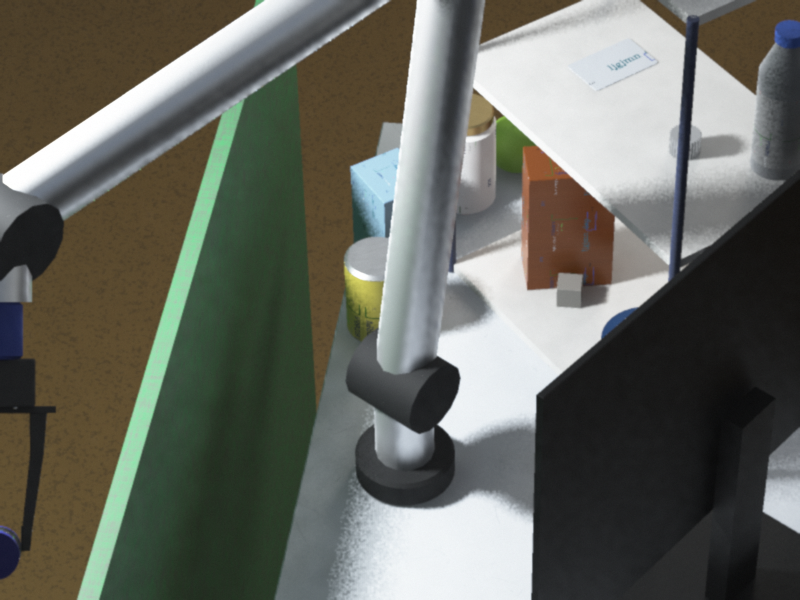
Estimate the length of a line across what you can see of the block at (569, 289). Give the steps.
Physical size ≈ 3.7 cm
Endpoints: (568, 306), (570, 274)
Size in pixels = √((570 - 568)² + (306 - 274)²) = 32 px
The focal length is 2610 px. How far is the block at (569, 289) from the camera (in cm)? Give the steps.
Depth = focal length · physical size / size in pixels = 2610 · 3.7 / 32 = 301.8 cm
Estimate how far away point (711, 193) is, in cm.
271.3
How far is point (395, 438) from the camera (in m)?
2.79
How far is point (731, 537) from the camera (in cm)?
263.4
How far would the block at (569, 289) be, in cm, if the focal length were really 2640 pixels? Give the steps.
Depth = focal length · physical size / size in pixels = 2640 · 3.7 / 32 = 305.2 cm
